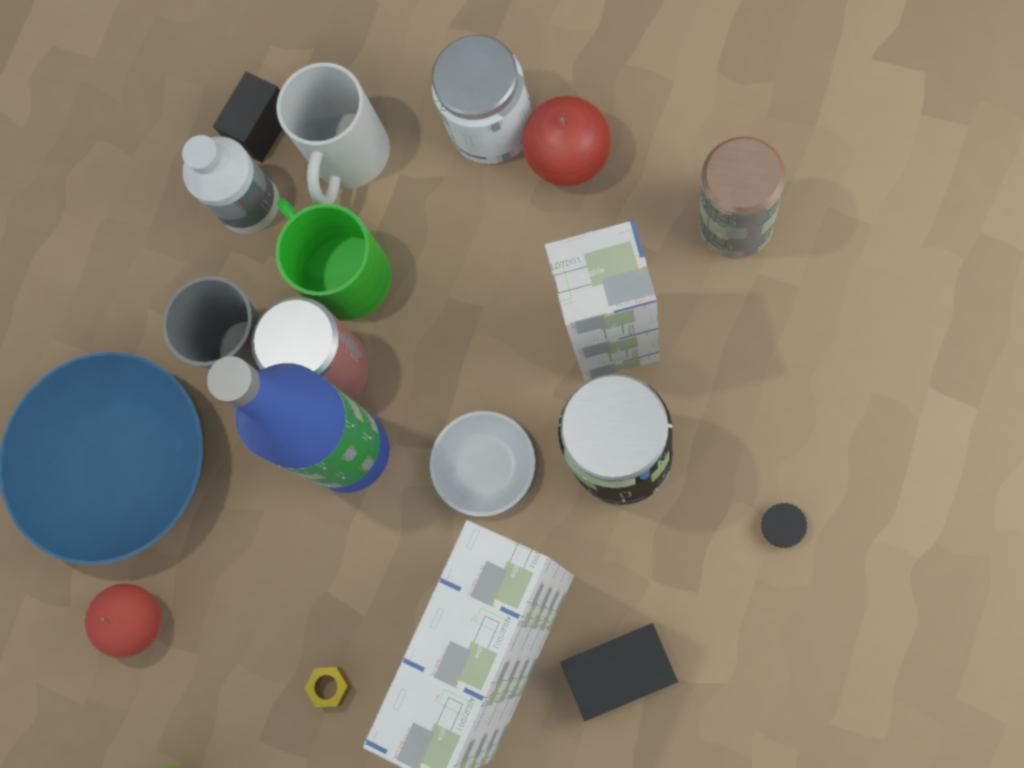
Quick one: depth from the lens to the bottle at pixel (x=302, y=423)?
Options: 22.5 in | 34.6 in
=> 34.6 in
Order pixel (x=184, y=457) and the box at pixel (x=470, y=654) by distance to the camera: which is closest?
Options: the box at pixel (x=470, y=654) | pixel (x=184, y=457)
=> the box at pixel (x=470, y=654)
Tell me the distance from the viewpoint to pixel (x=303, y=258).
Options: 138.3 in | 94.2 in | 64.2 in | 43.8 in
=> 43.8 in
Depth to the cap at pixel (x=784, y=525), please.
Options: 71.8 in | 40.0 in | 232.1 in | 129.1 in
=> 40.0 in
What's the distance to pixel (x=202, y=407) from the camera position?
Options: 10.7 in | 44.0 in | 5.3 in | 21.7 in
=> 44.0 in
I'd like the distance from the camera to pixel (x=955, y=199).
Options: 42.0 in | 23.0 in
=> 42.0 in
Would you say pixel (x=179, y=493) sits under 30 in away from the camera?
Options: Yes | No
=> No
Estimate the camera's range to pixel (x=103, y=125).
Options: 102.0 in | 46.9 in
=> 46.9 in
